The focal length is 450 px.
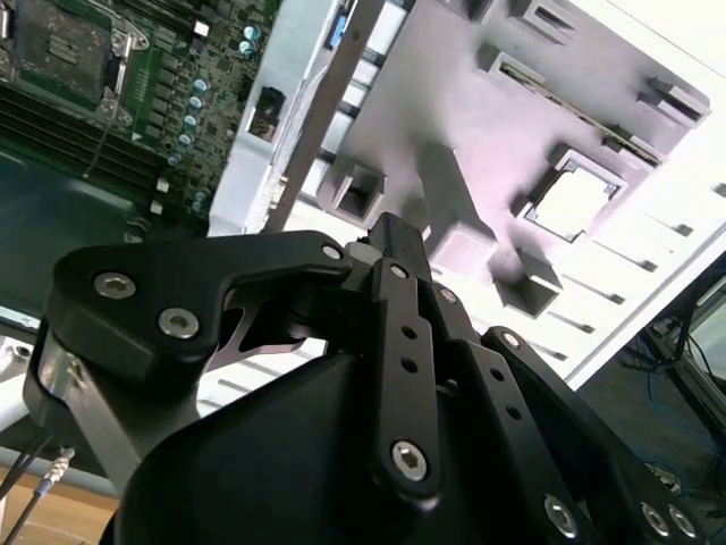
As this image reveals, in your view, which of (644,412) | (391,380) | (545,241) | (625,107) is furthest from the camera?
(644,412)

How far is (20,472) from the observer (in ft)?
1.526

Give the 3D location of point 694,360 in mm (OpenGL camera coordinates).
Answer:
(833, -225, -1111)

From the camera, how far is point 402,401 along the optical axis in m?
0.074

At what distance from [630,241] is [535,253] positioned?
81 millimetres

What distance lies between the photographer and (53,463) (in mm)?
511

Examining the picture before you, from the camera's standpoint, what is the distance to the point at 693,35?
0.296 meters

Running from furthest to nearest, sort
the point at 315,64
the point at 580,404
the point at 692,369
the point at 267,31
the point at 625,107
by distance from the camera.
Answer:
1. the point at 692,369
2. the point at 625,107
3. the point at 267,31
4. the point at 315,64
5. the point at 580,404

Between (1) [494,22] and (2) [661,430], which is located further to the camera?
(2) [661,430]

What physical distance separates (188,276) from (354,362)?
0.036m

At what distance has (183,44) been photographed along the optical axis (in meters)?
0.294

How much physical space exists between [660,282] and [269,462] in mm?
440

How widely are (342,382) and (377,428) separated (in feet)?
0.058

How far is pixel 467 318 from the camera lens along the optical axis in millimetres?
121

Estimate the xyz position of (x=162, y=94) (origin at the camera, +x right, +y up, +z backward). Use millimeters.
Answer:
(-135, 120, -305)

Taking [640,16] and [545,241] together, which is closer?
[640,16]

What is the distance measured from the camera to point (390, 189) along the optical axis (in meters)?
0.358

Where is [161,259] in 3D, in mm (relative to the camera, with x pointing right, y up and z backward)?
(-38, 2, -84)

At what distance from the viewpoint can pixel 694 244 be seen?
37.9cm

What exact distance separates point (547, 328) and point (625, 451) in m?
0.364

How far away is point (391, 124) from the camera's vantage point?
331 mm

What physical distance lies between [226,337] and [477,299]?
1.143 feet

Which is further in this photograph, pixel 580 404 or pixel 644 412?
pixel 644 412
